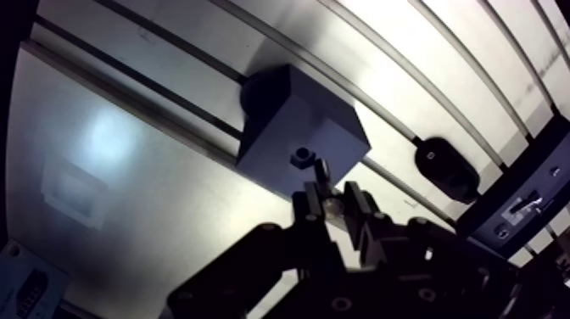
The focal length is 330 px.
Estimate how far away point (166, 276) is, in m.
0.432
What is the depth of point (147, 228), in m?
0.375
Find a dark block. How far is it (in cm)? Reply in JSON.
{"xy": [301, 118], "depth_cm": 22.3}
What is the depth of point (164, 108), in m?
0.299
